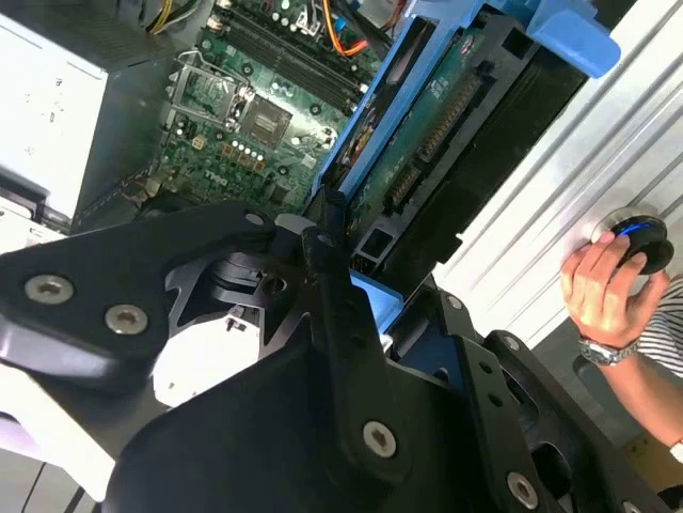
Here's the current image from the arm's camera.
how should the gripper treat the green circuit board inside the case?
avoid pressing or scraping it, since the small parts on its surface could get damaged.
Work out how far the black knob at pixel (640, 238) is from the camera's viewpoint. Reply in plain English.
It's 17.4 inches away.
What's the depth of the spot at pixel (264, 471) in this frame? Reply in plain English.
Roughly 2.4 inches from the viewpoint.
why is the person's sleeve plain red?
it isn't plain red, the sleeve is striped in dark and white.
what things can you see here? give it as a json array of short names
["green circuit board", "blue plastic bracket", "black gripper", "hand", "wristwatch", "black knob", "colored wires", "ridged metal surface"]
